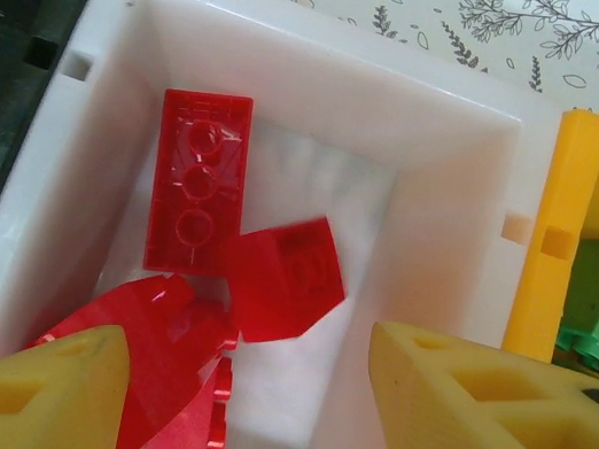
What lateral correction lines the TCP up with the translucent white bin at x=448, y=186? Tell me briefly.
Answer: I'd say 6 cm right.
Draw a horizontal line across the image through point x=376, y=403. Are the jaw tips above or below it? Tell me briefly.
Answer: In the image, the jaw tips are above point x=376, y=403.
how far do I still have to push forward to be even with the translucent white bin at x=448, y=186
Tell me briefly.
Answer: Close to 5 cm.
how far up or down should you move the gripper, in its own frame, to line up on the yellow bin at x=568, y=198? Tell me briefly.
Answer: You'd move 2 cm up.
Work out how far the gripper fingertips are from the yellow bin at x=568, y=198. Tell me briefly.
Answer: 8 cm away.
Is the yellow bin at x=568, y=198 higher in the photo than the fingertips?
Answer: Yes.
